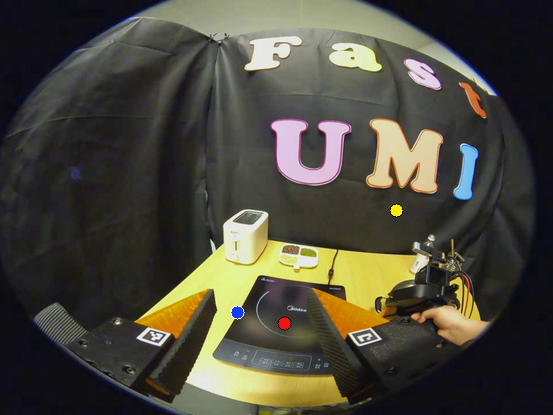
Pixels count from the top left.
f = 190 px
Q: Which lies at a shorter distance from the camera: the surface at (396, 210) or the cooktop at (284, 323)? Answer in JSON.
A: {"value": "cooktop at (284, 323)"}
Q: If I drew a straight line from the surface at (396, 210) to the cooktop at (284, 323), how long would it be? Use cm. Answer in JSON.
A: {"value_cm": 62.0}
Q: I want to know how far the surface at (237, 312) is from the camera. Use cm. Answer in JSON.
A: {"value_cm": 39.1}
